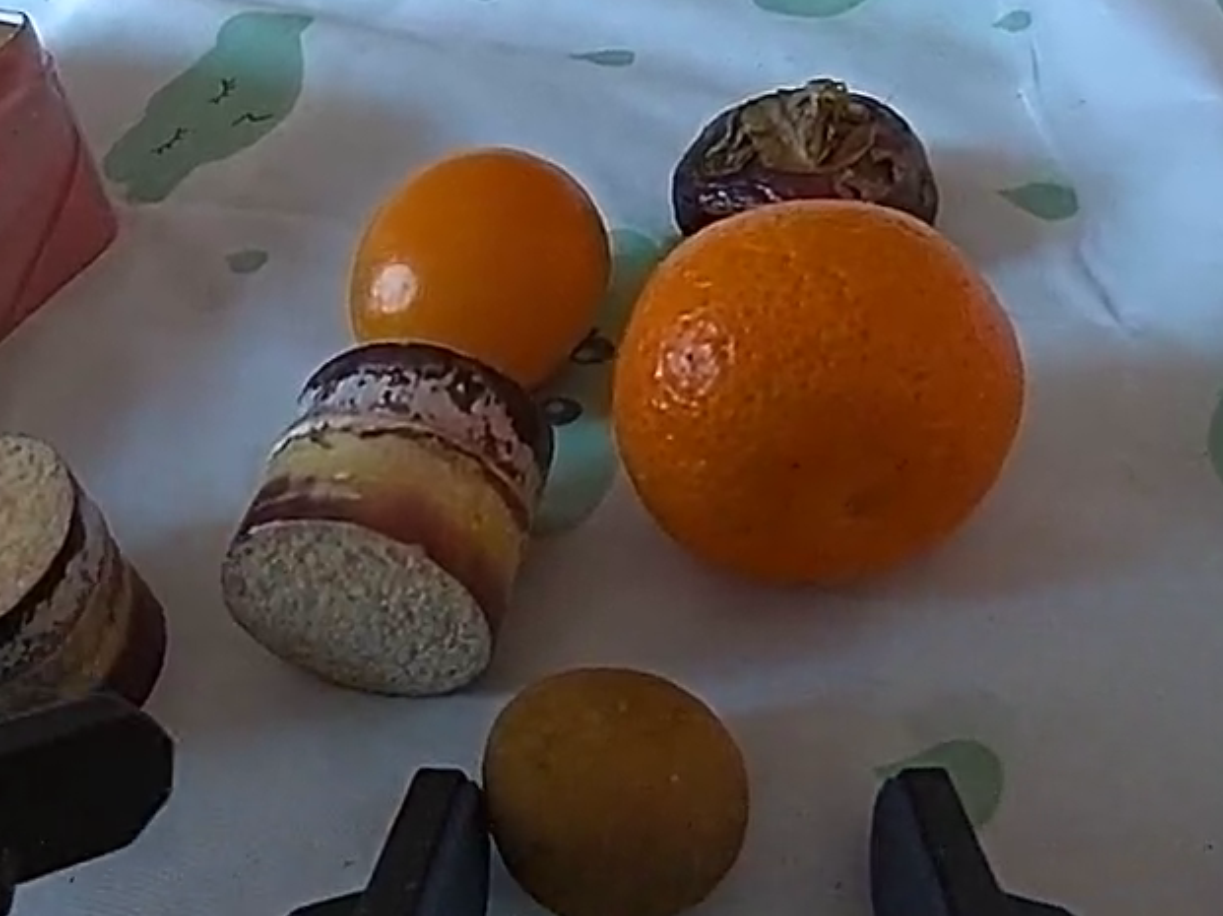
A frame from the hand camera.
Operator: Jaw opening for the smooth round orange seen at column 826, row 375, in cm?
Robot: 4.6 centimeters
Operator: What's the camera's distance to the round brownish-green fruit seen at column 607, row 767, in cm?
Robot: 11.2 centimeters
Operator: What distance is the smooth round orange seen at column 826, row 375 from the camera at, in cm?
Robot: 12.5 centimeters
